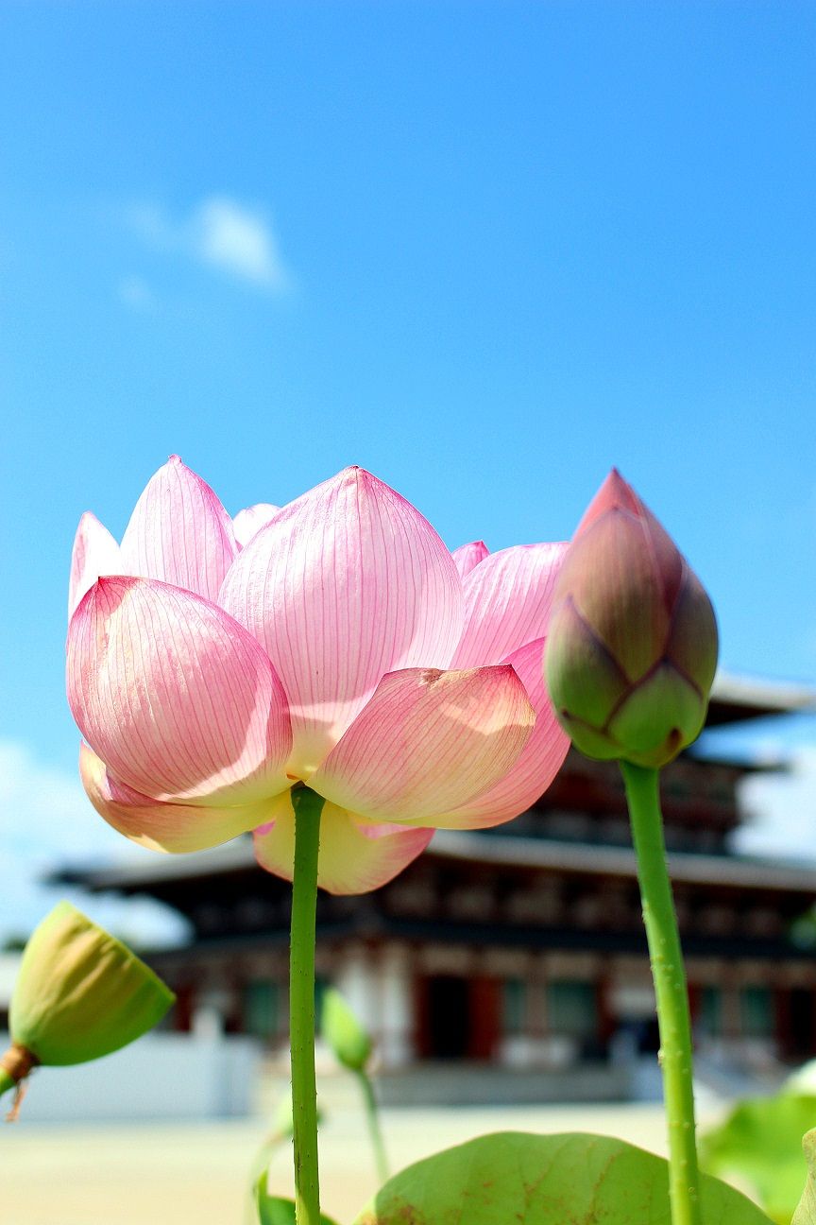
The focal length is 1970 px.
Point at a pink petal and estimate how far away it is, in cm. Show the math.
Location: (344, 600)
Edges: (297, 774), (376, 478)
Size in the image = √((376 − 297)² + (774 − 478)²) = 306 px
Actual size ≈ 11.3 cm
Distance = focal length × actual size ÷ size in the image = 1970 × 11.3 ÷ 306 = 72.7 cm
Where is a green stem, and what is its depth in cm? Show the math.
Location: (373, 1125)
Edges: (363, 1068), (384, 1181)
Size in the image = √((384 − 363)² + (1181 − 1068)²) = 115 px
Actual size ≈ 8.0 cm
Distance = focal length × actual size ÷ size in the image = 1970 × 8.0 ÷ 115 = 137.0 cm
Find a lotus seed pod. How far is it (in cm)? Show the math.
Location: (81, 992)
Edges: (20, 972), (161, 1019)
Size in the image = √((161 − 20)² + (1019 − 972)²) = 149 px
Actual size ≈ 5.8 cm
Distance = focal length × actual size ÷ size in the image = 1970 × 5.8 ÷ 149 = 76.7 cm
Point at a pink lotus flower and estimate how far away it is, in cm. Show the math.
Location: (306, 674)
Edges: (67, 645), (548, 707)
Size in the image = √((548 − 67)² + (707 − 645)²) = 485 px
Actual size ≈ 17.8 cm
Distance = focal length × actual size ÷ size in the image = 1970 × 17.8 ÷ 485 = 72.3 cm
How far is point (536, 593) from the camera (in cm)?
74.7
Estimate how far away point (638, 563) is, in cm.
60.6
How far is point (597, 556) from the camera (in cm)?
61.1
